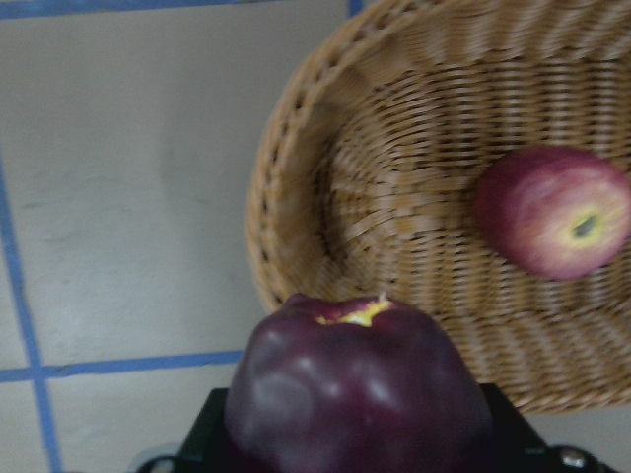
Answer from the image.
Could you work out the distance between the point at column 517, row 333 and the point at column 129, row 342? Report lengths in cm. 26.7
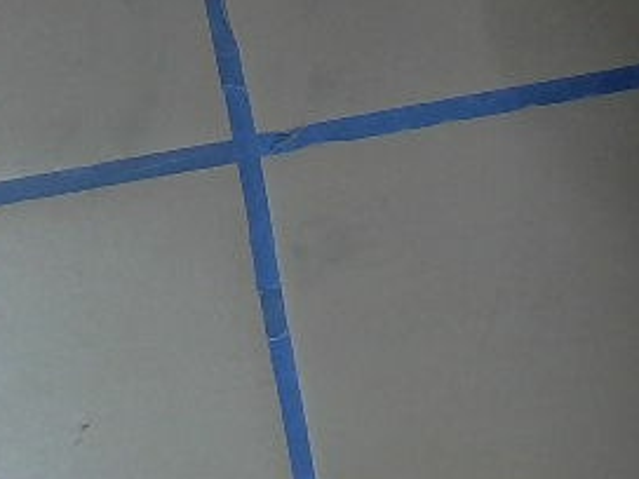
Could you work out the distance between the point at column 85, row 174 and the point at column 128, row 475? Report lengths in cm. 13.7
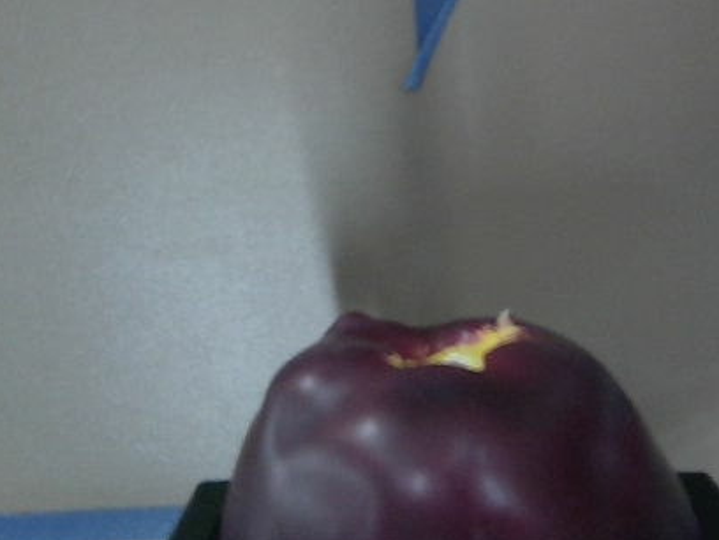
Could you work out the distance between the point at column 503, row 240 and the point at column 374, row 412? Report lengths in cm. 4.8
